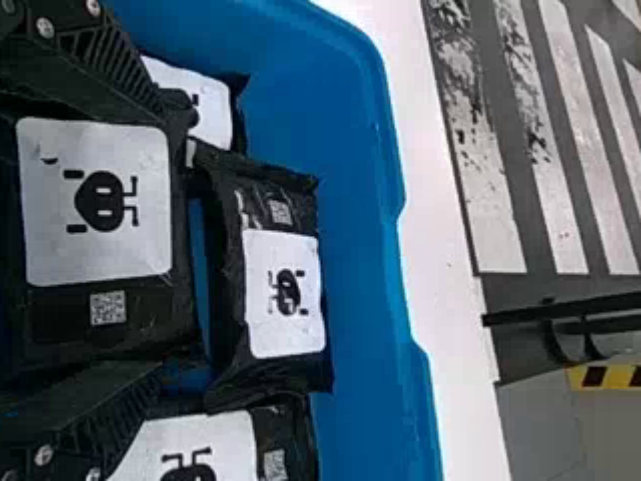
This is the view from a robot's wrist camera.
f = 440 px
Which is the far one, the spot at pixel (513, 263) or the spot at pixel (209, 41)?
The spot at pixel (513, 263).
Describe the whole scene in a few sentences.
A blue plastic bin holds several black packages with white labels, and dark gripper fingers reach in from the left, around one of the packages. The bin rests on a white surface. To the right is a floor with white and grey stripes, along with some dark bars and a bit of yellow and black striping.
In three-dimensional space, how far apart are the black packets located at (95, 201) and the spot at pixel (183, 297)? Round it.
0.06 m.
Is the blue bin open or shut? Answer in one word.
Open
Need depth of the black packets located at (95, 201) from the camera. Round it.
0.17 m.
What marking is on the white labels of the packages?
A black, robot-like cartoon figure
How far does the spot at pixel (611, 113) lie from the point of view of this shot? Round it.
3.62 m.
